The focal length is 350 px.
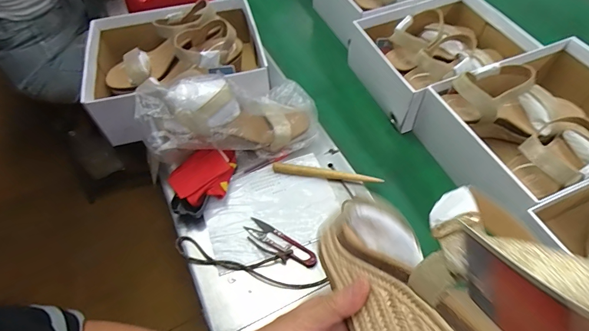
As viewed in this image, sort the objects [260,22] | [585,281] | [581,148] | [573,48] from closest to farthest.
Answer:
1. [585,281]
2. [581,148]
3. [573,48]
4. [260,22]

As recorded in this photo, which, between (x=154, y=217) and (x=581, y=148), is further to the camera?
(x=154, y=217)

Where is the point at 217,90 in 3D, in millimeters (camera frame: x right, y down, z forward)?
(-114, -111, 522)

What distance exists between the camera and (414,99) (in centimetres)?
57.9

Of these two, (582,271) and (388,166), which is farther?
(388,166)

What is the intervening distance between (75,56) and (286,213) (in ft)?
2.687

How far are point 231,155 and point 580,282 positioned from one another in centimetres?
48.7

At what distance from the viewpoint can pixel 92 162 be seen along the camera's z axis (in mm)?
1468

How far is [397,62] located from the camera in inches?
25.44

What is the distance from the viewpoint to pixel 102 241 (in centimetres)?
163.9

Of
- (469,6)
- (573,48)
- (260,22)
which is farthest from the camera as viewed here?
(260,22)

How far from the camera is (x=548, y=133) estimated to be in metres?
0.580

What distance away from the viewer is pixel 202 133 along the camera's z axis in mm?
534

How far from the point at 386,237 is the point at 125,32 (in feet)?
2.208

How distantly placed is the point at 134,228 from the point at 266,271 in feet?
4.193

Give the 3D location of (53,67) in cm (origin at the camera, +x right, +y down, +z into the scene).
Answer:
(-68.2, -27.7, 100.2)

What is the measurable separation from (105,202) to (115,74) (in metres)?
1.069

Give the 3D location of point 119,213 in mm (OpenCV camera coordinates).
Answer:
(-781, 214, 1580)

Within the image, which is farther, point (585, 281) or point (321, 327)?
point (321, 327)

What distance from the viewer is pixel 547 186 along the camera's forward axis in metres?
0.485

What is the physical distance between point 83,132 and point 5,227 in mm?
731

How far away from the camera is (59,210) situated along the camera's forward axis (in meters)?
1.613

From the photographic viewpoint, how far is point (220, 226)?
1.780 feet
